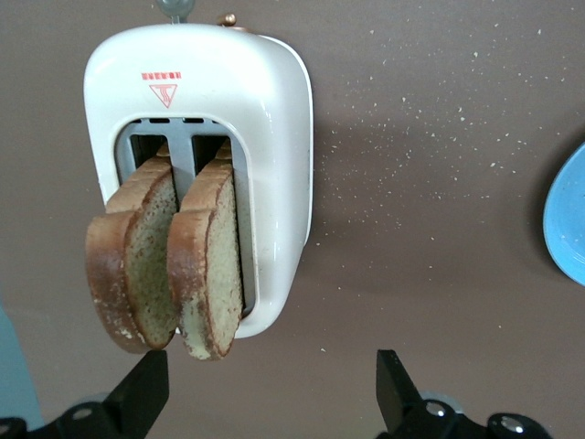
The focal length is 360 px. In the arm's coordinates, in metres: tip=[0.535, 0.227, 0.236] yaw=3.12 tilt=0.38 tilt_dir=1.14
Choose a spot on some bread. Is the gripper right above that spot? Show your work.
Bread: at (126, 238)
Where the gripper would land: (321, 185)
Offset right in the image ~ -0.079 m
Offset up in the image ~ 0.045 m (measured parallel to the ground, though from here the point appears below the landing spot)
Image right, in the arm's axes = (cos(yaw), sin(yaw)) = (cos(3.12), sin(3.12)) = (-1.000, 0.022)
Image up, in the arm's axes = (-sin(yaw), cos(yaw)) = (-0.022, -1.000)
Move = offset right * image right + offset up * image up = -0.079 * (-1.000, 0.022) + 0.045 * (-0.022, -1.000) = (0.078, -0.047) m
Target = tip + move = (0.535, 0.227) + (0.078, -0.047) = (0.613, 0.180) m
Length of the move = sqrt(0.078**2 + (-0.047)**2) = 0.091 m
Lined up (within 0.02 m)? 0.091 >= 0.02, so no
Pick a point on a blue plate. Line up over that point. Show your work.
Blue plate: at (565, 200)
Where the gripper would land: (321, 185)
Offset right in the image ~ 0.240 m
Offset up in the image ~ -0.002 m
Image right, in the arm's axes = (cos(yaw), sin(yaw)) = (cos(3.12), sin(3.12)) = (-1.000, 0.022)
Image up, in the arm's axes = (-sin(yaw), cos(yaw)) = (-0.022, -1.000)
Move = offset right * image right + offset up * image up = 0.240 * (-1.000, 0.022) + (-0.002) * (-0.022, -1.000) = (-0.240, 0.007) m
Target = tip + move = (0.535, 0.227) + (-0.240, 0.007) = (0.295, 0.234) m
Length of the move = sqrt((-0.240)**2 + 0.007**2) = 0.240 m
Lined up already (within 0.02 m)? 0.240 >= 0.02, so no
